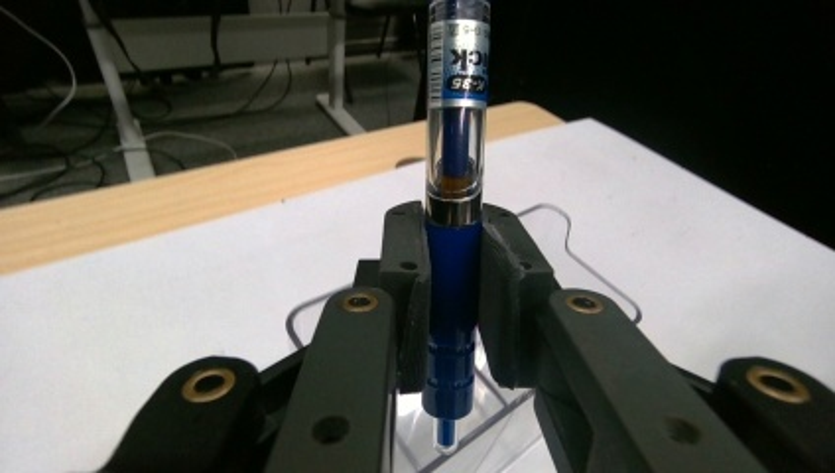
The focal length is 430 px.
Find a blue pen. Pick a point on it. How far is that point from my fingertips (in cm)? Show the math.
Where the fingertips would meet: at (456, 244), depth ≈ 11.2 cm
Blue pen: at (449, 52), depth ≈ 9.3 cm
Ahead = object depth - fingertip depth = 9.3 - 11.2 = -1.9 cm
Right of the fingertips ≈ -0.3 cm
Down from the fingertips ≈ -4.2 cm
Straight-line distance = √(ahead² + right² + down²) = √((-1.9)² + (-0.3)² + (-4.2)²) = 4.6 cm
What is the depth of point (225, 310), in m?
0.249
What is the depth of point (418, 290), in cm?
8.0
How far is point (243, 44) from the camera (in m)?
1.376
